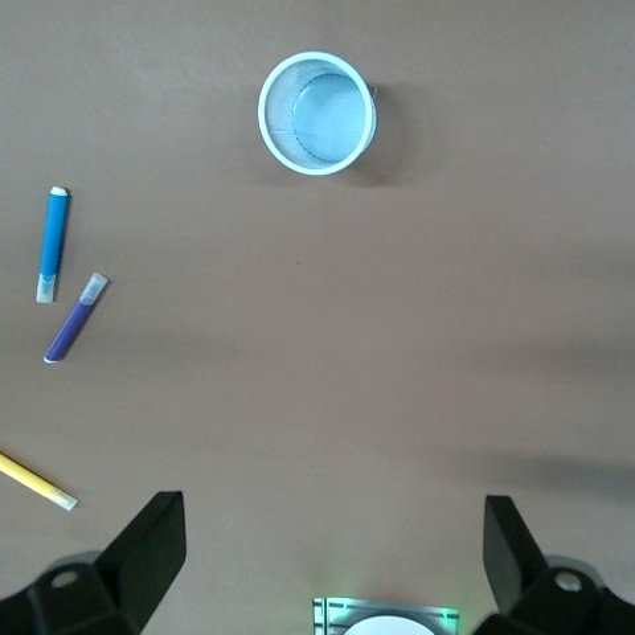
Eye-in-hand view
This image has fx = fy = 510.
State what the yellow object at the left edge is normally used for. Drawing or colouring
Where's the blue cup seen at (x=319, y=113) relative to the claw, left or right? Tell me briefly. Going by the photo, left.
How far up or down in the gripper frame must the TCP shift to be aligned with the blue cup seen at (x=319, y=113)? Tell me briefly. About 21.7 centimetres up.
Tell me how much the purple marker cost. Can't tell from the photo
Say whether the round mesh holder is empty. Yes, the round mesh holder is empty.
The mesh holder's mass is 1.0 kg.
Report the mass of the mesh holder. The mesh holder's mass is 1.0 kg.
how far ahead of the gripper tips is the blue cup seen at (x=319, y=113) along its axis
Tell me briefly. Estimated 34.7 centimetres.
